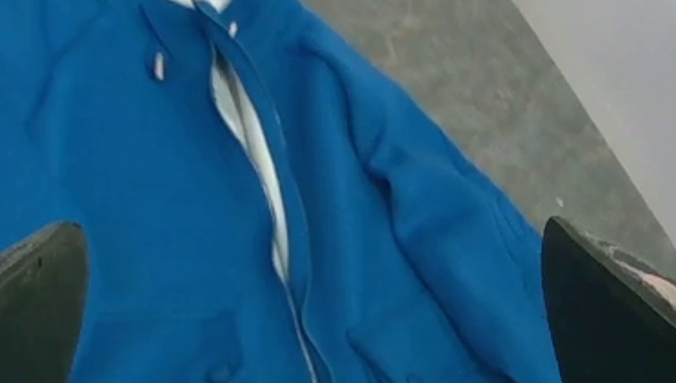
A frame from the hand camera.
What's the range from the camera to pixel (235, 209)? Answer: 63.0 cm
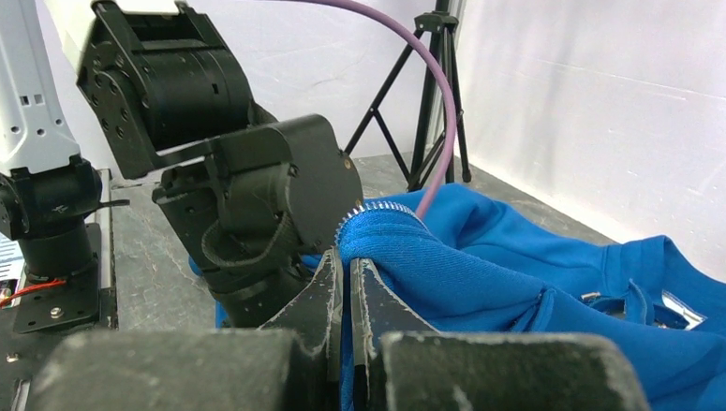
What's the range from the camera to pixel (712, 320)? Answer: 47.5 cm
